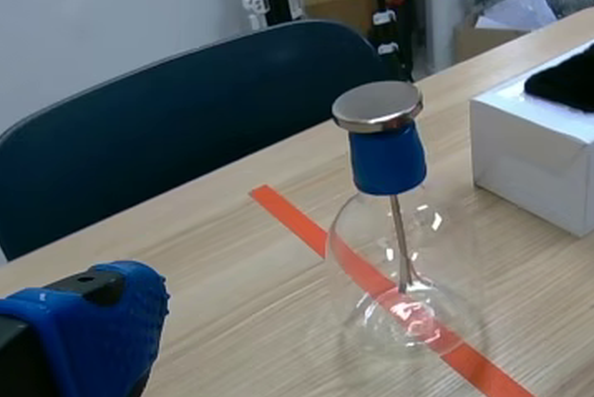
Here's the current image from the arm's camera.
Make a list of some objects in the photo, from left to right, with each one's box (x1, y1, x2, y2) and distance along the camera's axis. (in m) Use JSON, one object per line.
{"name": "clear glass flask", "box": [325, 81, 481, 357], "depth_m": 0.365}
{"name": "cardboard box", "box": [455, 15, 526, 63], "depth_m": 2.249}

